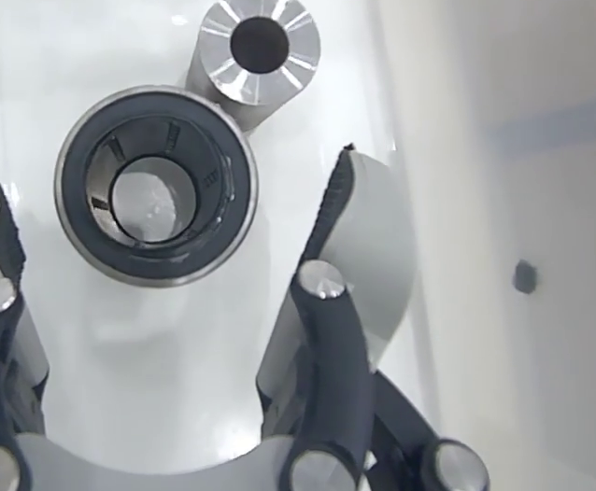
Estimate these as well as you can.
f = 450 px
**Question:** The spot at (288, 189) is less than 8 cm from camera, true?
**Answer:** no

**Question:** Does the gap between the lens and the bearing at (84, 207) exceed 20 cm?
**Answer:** no

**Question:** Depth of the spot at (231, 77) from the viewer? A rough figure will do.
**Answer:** 13 cm

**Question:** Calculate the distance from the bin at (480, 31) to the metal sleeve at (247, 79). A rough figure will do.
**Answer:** 8 cm

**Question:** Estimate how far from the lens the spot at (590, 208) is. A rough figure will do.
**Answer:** 13 cm

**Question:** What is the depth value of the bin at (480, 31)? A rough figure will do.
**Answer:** 15 cm

